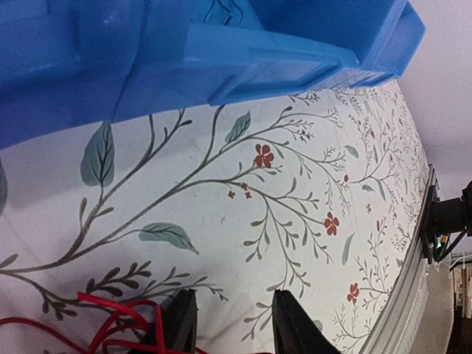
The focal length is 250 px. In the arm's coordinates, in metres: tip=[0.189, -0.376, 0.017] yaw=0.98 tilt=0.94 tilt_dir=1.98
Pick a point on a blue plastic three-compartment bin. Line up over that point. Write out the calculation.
Blue plastic three-compartment bin: at (82, 62)
Going straight down, the gripper lands at: (216, 296)
Gap right in the picture ~ -0.068 m
Gap up in the picture ~ 0.052 m
Picture right, in the arm's axes = (cos(yaw), sin(yaw)) = (cos(0.98), sin(0.98)) = (0.557, 0.830)
Picture up, in the arm's axes = (-sin(yaw), cos(yaw)) = (-0.830, 0.557)
Move = gap right * picture right + gap up * picture up = -0.068 * (0.557, 0.830) + 0.052 * (-0.830, 0.557) = (-0.081, -0.027) m
Goal = tip + move = (0.189, -0.376) + (-0.081, -0.027) = (0.108, -0.403) m
Length of the move = sqrt((-0.081)**2 + (-0.027)**2) = 0.085 m
Lined up to begin with (within 0.02 m)? 0.085 >= 0.02, so no
